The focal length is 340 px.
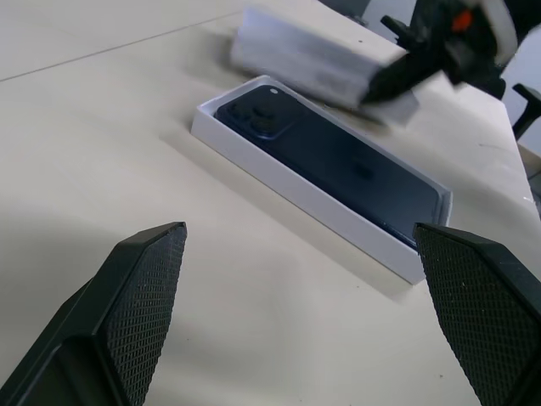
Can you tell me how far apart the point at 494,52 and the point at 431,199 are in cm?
11.2

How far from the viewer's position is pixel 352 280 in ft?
0.620

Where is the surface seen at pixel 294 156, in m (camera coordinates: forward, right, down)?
(0.209, 0.015, -0.029)

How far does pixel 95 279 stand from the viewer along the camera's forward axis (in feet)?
0.212

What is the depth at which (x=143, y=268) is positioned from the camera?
0.070 metres

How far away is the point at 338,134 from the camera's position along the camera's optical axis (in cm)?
25.0

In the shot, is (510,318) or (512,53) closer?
(510,318)

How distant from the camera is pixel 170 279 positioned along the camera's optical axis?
0.089m

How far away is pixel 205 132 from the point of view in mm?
219

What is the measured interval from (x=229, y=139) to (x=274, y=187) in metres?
0.042

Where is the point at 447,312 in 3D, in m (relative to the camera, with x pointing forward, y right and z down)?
(0.084, 0.045, 0.028)

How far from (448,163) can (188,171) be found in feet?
0.903

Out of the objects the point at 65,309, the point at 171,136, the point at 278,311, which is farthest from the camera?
the point at 171,136

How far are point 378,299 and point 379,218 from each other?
0.046 meters

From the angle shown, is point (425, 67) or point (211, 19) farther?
point (211, 19)

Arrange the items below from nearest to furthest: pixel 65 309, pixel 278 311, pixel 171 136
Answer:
pixel 65 309
pixel 278 311
pixel 171 136

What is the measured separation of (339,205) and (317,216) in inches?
0.68

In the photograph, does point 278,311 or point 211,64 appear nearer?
point 278,311

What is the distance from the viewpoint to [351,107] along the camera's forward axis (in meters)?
0.330

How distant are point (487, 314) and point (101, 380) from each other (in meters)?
0.076

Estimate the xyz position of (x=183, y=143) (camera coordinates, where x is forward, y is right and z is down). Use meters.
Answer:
(0.217, -0.057, -0.039)

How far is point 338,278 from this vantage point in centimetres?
18.7

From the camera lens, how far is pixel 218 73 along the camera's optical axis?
0.973 feet
